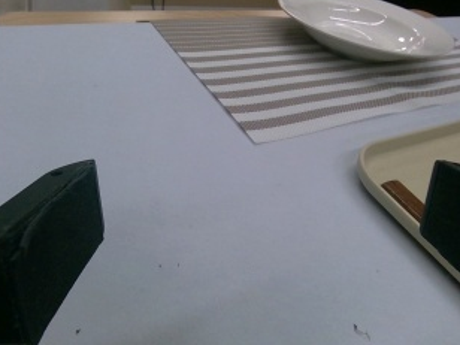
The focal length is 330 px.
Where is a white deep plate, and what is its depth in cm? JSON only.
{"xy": [366, 27], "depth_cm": 44.8}
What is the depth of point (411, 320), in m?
0.152
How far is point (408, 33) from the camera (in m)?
0.418
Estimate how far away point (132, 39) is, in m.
0.332
